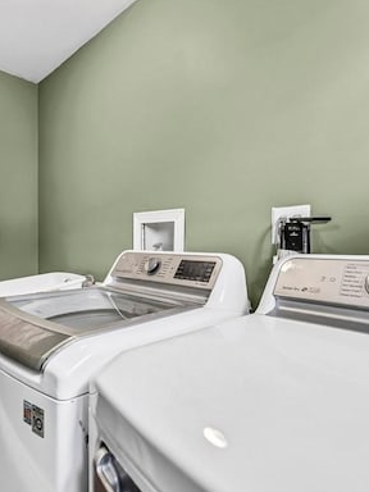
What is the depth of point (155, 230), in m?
1.62
